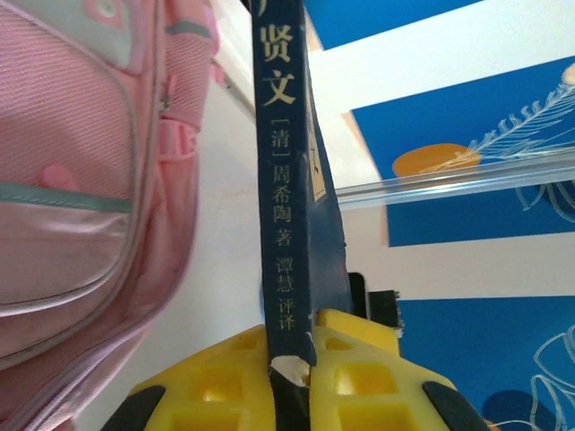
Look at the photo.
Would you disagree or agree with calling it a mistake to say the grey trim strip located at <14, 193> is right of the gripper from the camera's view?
agree
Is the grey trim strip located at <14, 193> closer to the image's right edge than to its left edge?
no
